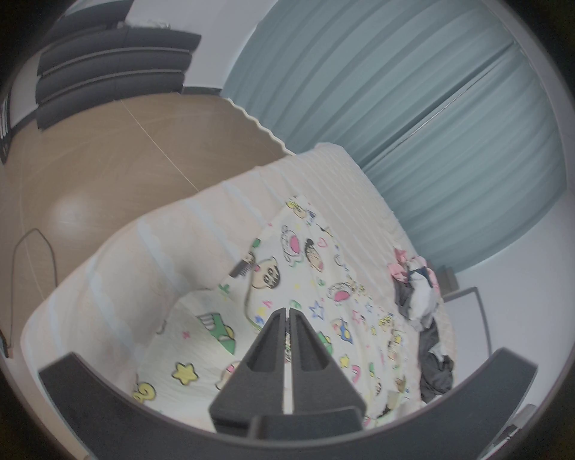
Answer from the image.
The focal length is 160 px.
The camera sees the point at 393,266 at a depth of 501 millimeters.
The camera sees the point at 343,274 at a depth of 307 millimeters.
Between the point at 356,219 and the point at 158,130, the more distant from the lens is the point at 158,130.
